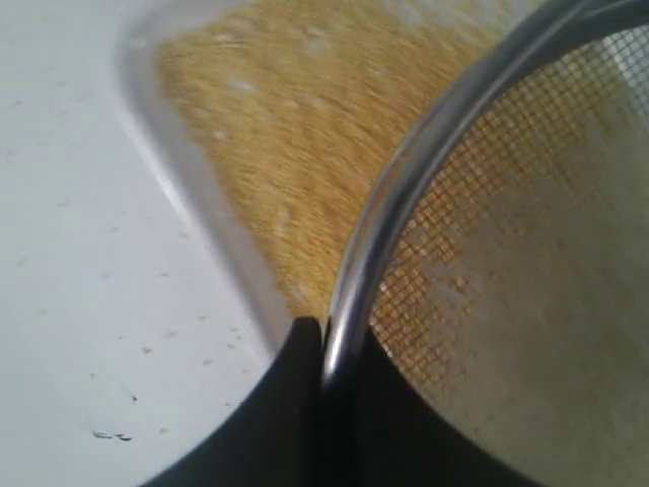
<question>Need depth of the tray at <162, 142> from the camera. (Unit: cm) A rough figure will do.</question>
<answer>19 cm</answer>
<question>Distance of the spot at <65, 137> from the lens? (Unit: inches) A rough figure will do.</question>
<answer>7 in</answer>
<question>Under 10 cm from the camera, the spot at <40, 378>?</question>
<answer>no</answer>
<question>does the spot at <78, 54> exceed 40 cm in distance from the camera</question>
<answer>no</answer>
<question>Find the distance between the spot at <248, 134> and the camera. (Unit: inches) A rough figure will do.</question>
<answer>7 in</answer>
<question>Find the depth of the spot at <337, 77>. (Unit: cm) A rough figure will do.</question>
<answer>19 cm</answer>
